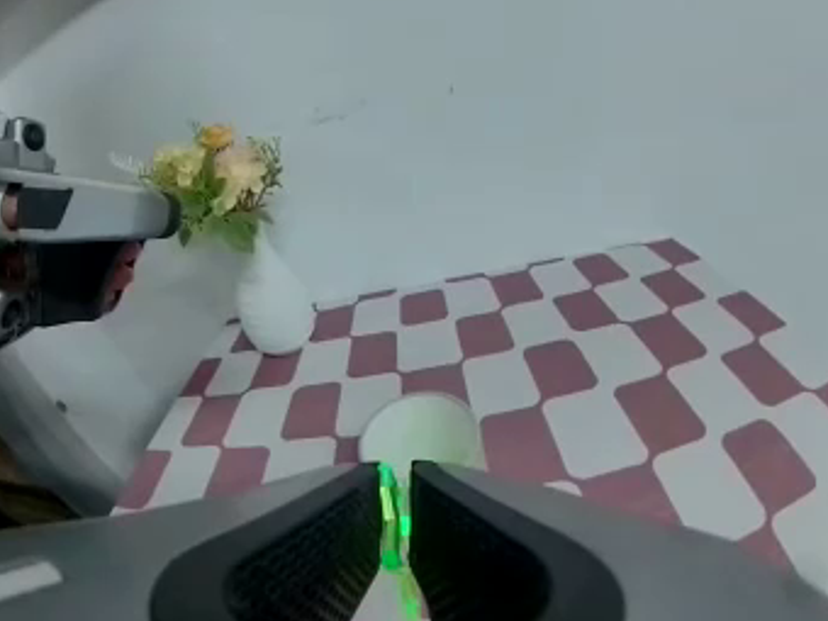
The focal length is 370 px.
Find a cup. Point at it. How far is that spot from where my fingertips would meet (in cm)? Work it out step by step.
Where the fingertips would meet: at (382, 459), depth ≈ 10.7 cm
Cup: at (422, 432), depth ≈ 35.3 cm
Forward = object depth - fingertip depth = 35.3 - 10.7 = 24.6 cm
Right of the fingertips ≈ 2.4 cm
Down from the fingertips ≈ 9.3 cm
Distance = √(forward² + right² + down²) = √(24.6² + 2.4² + 9.3²) = 26.4 cm
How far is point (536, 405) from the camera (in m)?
0.346
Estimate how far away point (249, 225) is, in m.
0.380
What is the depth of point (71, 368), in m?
0.550
